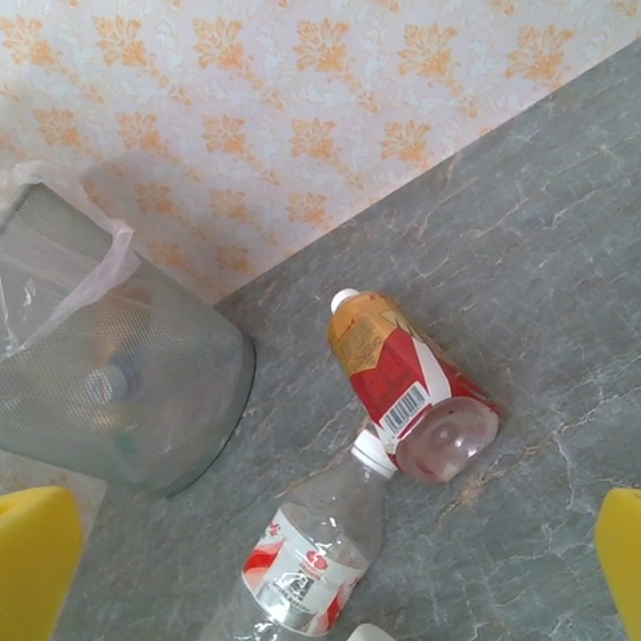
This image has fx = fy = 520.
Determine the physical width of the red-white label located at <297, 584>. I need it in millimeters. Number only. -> 64
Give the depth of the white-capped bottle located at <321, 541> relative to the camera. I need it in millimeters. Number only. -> 307
